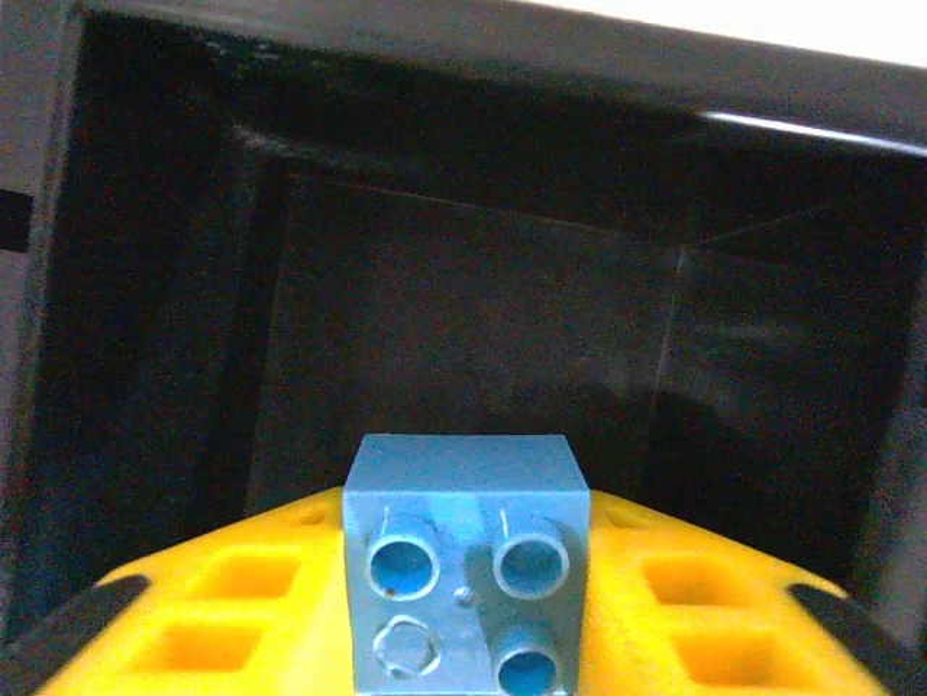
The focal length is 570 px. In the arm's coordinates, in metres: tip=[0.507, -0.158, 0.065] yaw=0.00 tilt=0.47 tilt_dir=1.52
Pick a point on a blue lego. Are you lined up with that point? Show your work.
Blue lego: at (468, 525)
Where the gripper would land: (467, 522)
Error right in the picture: about 0.000 m
Error up in the picture: about 0.007 m
Picture right, in the arm's axes = (cos(yaw), sin(yaw)) = (cos(0.00), sin(0.00)) = (1.000, 0.000)
Picture up, in the arm's axes = (-sin(yaw), cos(yaw)) = (0.000, 1.000)
Move = error right * picture right + error up * picture up = 0.000 * (1.000, 0.000) + 0.007 * (0.000, 1.000) = (0.000, 0.007) m
Goal = tip + move = (0.507, -0.158) + (0.000, 0.007) = (0.507, -0.151) m
Distance to move = sqrt(0.000^2 + 0.007^2) = 0.007 m
Lined up (within 0.02 m)? 0.007 < 0.02, so yes
